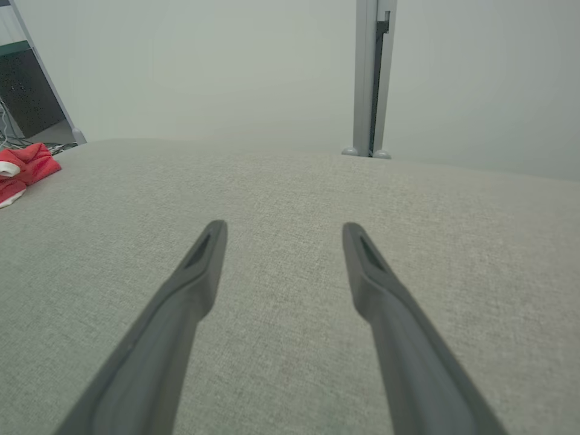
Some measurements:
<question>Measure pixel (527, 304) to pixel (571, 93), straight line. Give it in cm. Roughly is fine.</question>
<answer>48</answer>
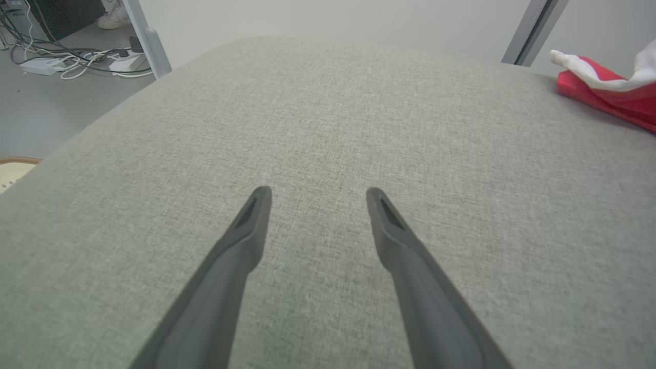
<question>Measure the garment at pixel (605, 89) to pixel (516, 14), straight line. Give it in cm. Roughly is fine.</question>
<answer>41</answer>
